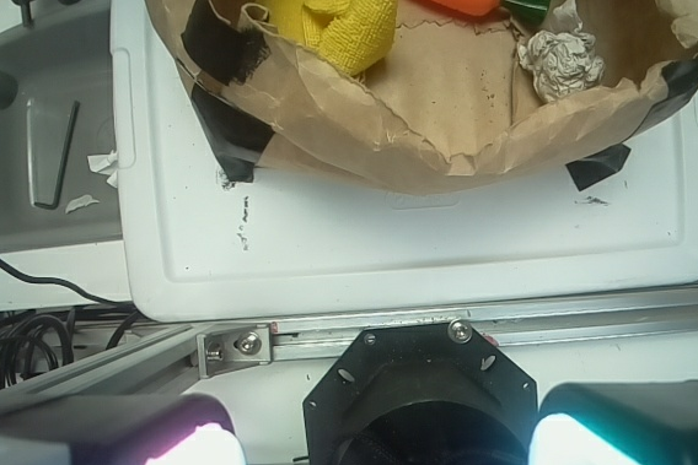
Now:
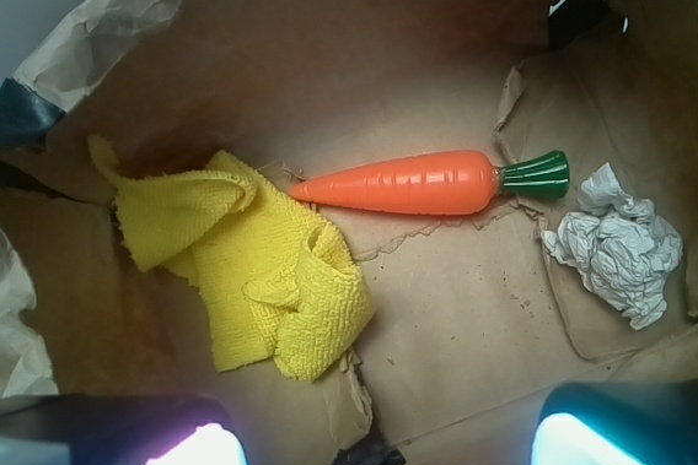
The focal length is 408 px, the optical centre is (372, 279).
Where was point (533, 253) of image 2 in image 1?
[508, 63]
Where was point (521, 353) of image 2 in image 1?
[476, 125]
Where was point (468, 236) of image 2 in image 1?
[468, 36]
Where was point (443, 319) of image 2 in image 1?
[431, 86]
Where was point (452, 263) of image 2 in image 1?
[451, 50]
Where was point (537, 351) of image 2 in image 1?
[488, 127]
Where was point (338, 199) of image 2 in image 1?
out of view
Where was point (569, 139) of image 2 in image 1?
out of view
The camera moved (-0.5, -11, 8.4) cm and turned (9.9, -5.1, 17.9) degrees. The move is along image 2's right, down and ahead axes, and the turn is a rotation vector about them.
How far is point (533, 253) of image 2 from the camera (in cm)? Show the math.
Match in image 1: (508, 63)
Lens distortion: too large to triangulate
Depth ≈ 19.3 cm
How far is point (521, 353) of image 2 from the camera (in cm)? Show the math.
Match in image 1: (476, 125)
Lens distortion: small
With the camera's turn undone = (476, 125) rotated by (-9.9, 5.1, -17.9) degrees = (468, 169)
Disparity in y = 169 - 353 = -184 px
Pixels from centre = 169 - 279 = -110 px
Depth = (focal length × move down - pixels from centre × move ahead) / disparity = (408 × (-11) - (-110) × 8.4) / (-184) = (-4488 - (-924)) / (-184) = -3564 / (-184) = 19.4 cm
